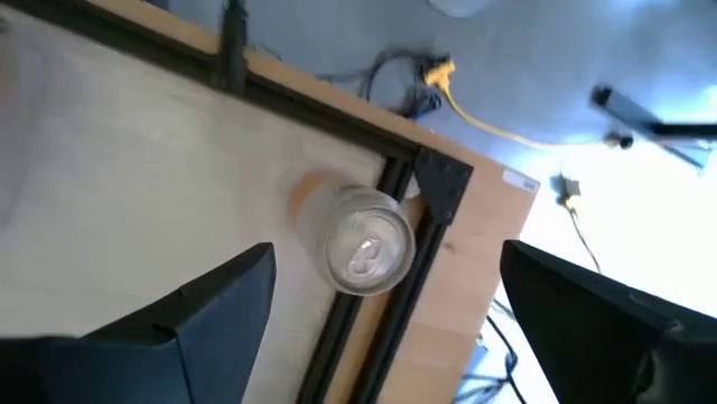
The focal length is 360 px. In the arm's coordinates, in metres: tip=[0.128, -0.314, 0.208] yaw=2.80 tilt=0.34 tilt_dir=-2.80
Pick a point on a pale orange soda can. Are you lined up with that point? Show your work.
Pale orange soda can: at (361, 238)
Going straight down, the gripper lands at: (330, 209)
Gap right in the picture ~ 0.015 m
Gap up in the picture ~ -0.016 m
Picture right, in the arm's axes = (cos(yaw), sin(yaw)) = (cos(2.80), sin(2.80)) = (-0.942, 0.335)
Picture up, in the arm's axes = (-sin(yaw), cos(yaw)) = (-0.335, -0.942)
Move = gap right * picture right + gap up * picture up = 0.015 * (-0.942, 0.335) + (-0.016) * (-0.335, -0.942) = (-0.009, 0.020) m
New position = tip + move = (0.128, -0.314) + (-0.009, 0.020) = (0.119, -0.294) m
Distance to move = sqrt((-0.009)**2 + 0.020**2) = 0.022 m
Lined up (within 0.02 m)? 0.022 >= 0.02, so no
